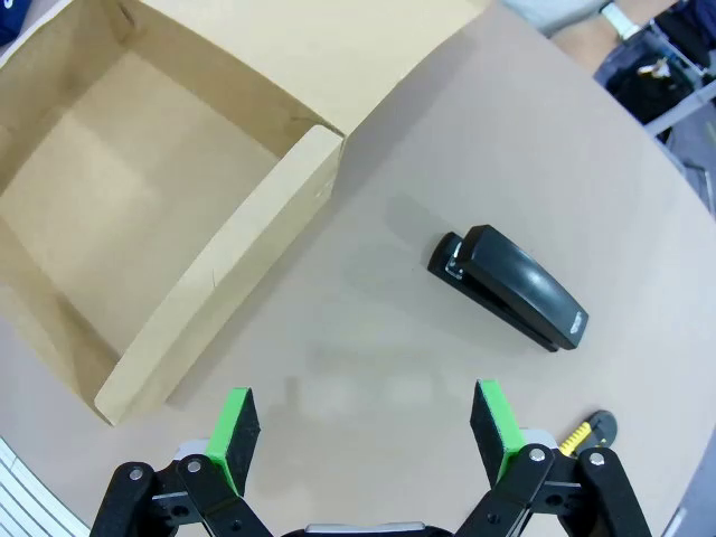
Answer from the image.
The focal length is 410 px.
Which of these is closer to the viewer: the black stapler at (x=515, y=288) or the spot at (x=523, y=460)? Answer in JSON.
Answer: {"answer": "spot at (x=523, y=460)"}
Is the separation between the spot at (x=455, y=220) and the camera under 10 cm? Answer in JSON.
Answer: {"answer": false}
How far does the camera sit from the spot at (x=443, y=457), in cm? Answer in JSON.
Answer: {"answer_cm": 25.9}
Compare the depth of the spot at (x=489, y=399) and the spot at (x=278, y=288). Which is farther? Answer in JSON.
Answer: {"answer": "spot at (x=278, y=288)"}
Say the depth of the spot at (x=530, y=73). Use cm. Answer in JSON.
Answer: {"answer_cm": 32.4}
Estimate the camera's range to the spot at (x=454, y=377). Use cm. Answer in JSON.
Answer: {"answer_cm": 26.9}
